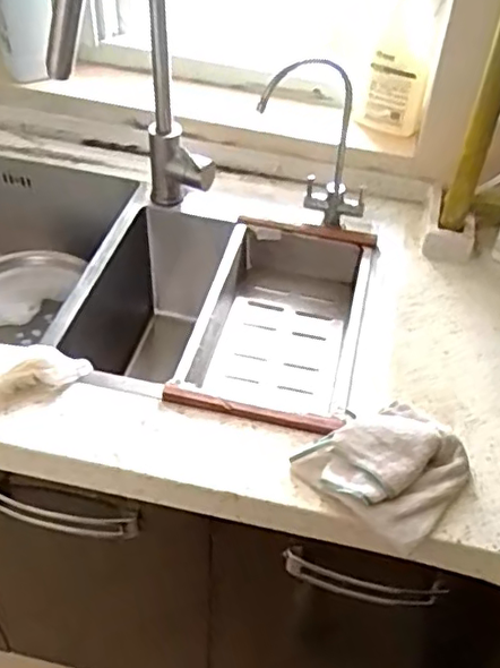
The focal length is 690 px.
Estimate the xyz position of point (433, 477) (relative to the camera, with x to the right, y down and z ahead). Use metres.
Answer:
(0.188, 0.146, 0.697)

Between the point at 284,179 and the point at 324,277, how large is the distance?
180 mm

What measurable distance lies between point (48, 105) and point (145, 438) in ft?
2.09

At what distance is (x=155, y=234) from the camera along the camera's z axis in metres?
1.07

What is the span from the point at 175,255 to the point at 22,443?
44.9 centimetres

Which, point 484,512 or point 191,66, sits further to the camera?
point 191,66

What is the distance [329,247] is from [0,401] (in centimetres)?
49.2

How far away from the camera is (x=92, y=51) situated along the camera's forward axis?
1151 millimetres

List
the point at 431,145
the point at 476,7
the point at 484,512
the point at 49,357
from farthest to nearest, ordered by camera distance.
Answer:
the point at 431,145
the point at 476,7
the point at 49,357
the point at 484,512

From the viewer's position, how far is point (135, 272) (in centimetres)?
110.2

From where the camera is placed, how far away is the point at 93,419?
0.75 meters

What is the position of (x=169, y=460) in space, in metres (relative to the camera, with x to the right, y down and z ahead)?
(-0.083, 0.130, 0.718)

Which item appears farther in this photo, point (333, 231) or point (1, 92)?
point (1, 92)

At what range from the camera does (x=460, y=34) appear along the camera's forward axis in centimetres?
96.3

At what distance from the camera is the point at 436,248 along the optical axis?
97.2 cm

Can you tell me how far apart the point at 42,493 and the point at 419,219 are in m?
0.65

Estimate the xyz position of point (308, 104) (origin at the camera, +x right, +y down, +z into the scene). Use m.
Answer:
(0.096, -0.372, 1.132)

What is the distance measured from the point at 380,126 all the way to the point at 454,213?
0.22 metres

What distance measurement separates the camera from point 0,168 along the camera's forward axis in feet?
3.71

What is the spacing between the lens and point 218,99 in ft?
3.72

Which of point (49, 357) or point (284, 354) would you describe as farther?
point (284, 354)

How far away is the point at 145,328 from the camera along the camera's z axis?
3.775ft

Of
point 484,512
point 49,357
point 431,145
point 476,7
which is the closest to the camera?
point 484,512
